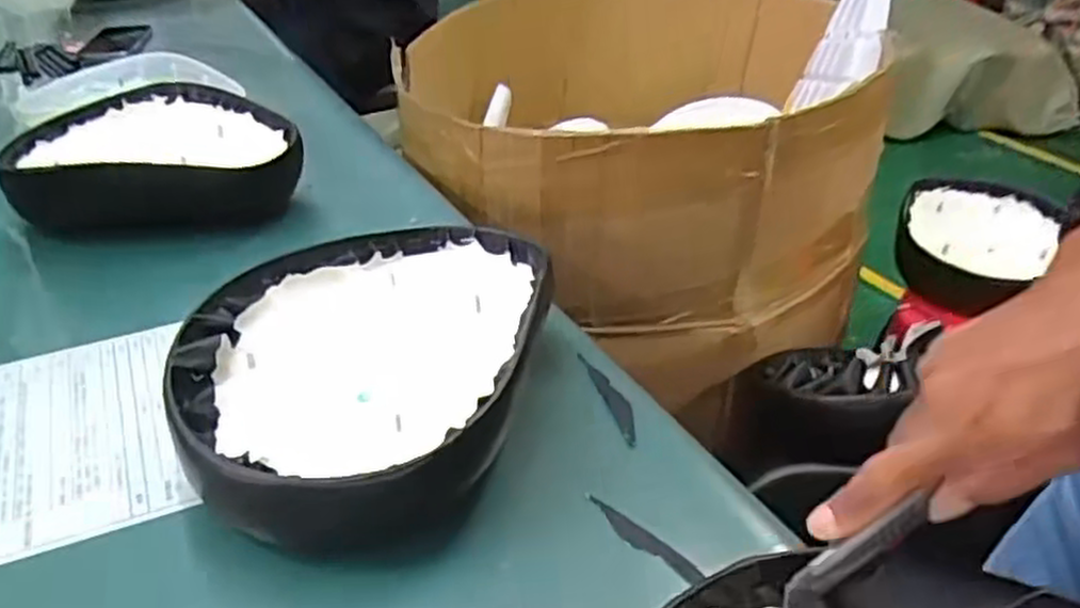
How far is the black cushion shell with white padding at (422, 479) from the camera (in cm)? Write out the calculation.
Opposite edges: (162, 389), (519, 389)
True span: about 23.7 cm
Apparent span = 519 - 162 = 357 px
Focal length: about 810 px
Depth = focal length * true span / apparent span = 810 * 23.7 / 357 = 53.8 cm
